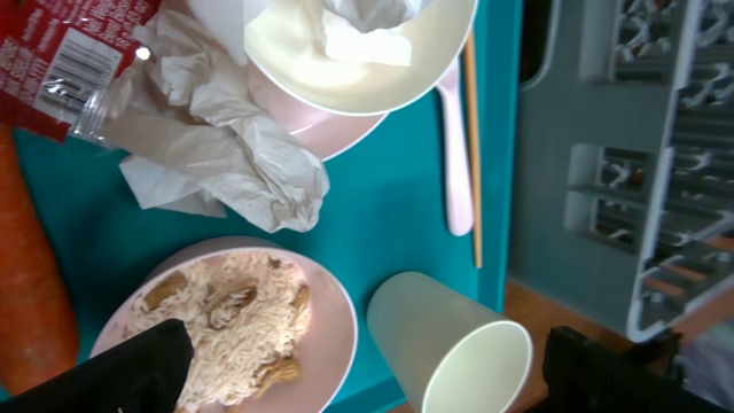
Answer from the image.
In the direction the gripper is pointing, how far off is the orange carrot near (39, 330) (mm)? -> 42 millimeters
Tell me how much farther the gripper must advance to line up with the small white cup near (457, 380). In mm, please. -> 87 millimeters
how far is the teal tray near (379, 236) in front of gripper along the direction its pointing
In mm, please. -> 142 millimeters
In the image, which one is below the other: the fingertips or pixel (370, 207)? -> The fingertips
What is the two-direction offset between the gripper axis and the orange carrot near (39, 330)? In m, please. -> Left 0.133 meters and down 0.039 meters
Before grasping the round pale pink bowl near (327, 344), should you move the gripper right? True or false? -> False
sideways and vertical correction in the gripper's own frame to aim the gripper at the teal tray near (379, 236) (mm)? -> Right 8 millimeters and down 53 millimeters
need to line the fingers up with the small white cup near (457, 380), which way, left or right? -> Right
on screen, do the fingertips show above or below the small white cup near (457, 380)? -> Above
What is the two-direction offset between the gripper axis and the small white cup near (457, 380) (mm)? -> Right 55 millimeters and down 122 millimeters
